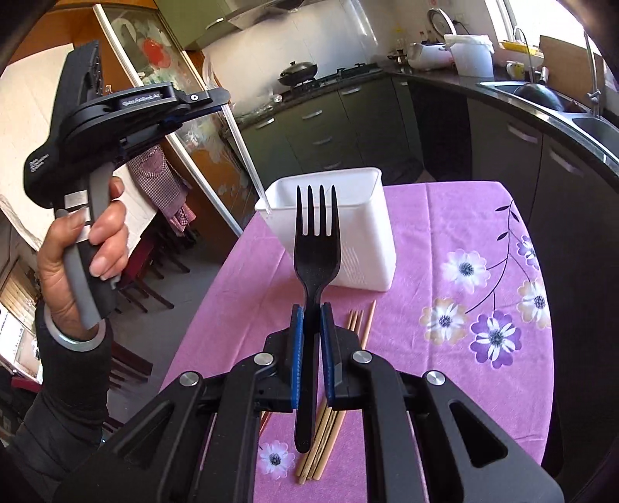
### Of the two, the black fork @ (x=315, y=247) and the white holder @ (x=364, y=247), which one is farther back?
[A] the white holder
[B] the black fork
[A] the white holder

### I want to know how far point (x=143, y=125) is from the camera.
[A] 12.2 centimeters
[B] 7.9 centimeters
[A] 12.2 centimeters

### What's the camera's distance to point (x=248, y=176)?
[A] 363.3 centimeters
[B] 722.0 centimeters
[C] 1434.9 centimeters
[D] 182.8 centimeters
[D] 182.8 centimeters

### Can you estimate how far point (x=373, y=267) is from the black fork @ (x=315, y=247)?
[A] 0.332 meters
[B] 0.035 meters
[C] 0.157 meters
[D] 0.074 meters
[C] 0.157 meters

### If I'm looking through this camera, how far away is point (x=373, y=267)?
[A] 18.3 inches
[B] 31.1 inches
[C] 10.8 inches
[C] 10.8 inches

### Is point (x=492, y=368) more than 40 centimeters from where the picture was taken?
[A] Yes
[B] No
[B] No

